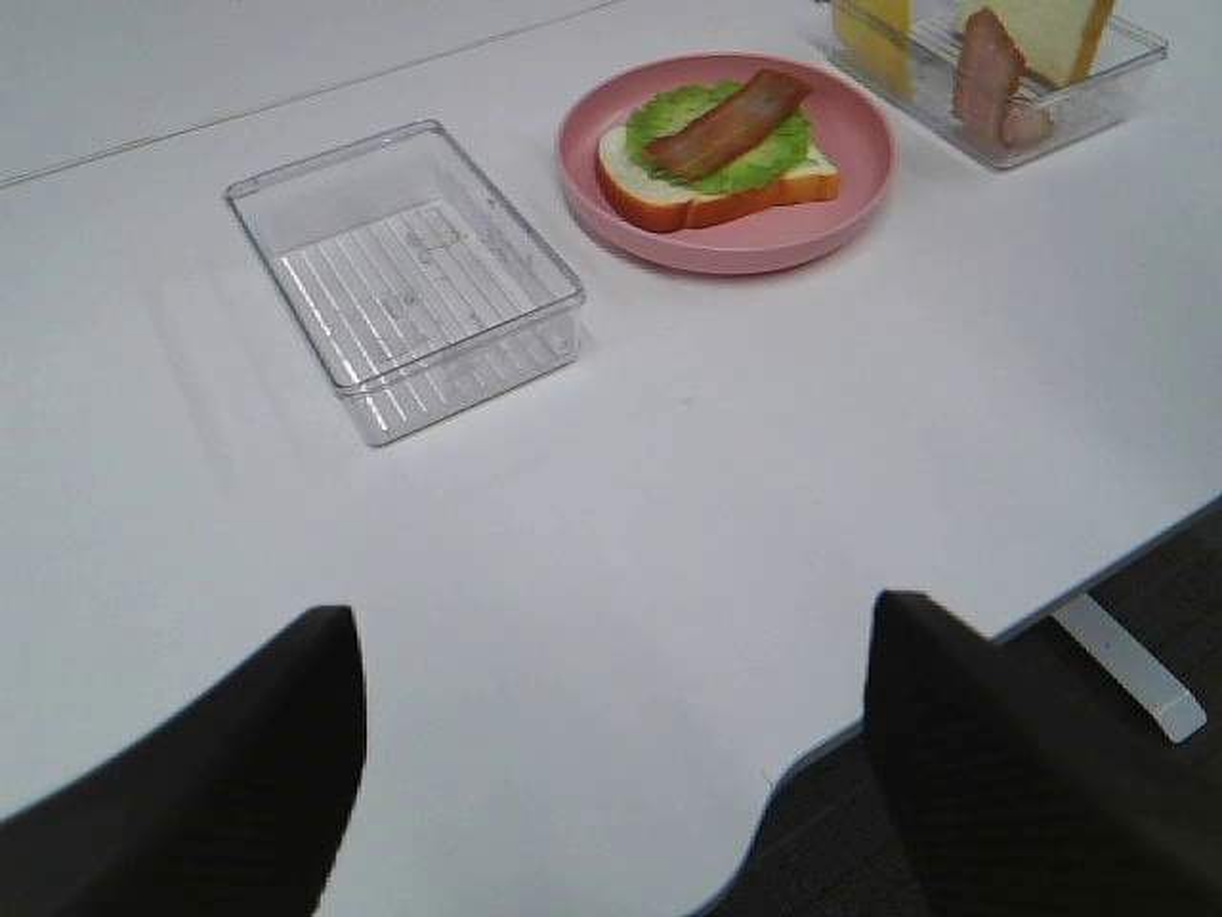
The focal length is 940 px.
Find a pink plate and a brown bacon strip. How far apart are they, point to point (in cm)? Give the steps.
Pink plate: pixel (783, 237), depth ≈ 56.3 cm
Brown bacon strip: pixel (753, 113), depth ≈ 59.5 cm
Difference in the image plane ≈ 8.5 cm
Depth difference = 59.5 - 56.3 = 3.2 cm
Total distance = √(difference in the image plane² + depth difference²) = √(8.5² + 3.2²) = 9.1 cm
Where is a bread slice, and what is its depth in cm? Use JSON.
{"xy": [655, 205], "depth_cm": 55.7}
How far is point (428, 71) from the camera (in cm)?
71.1
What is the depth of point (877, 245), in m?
0.563
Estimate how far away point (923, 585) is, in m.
0.410
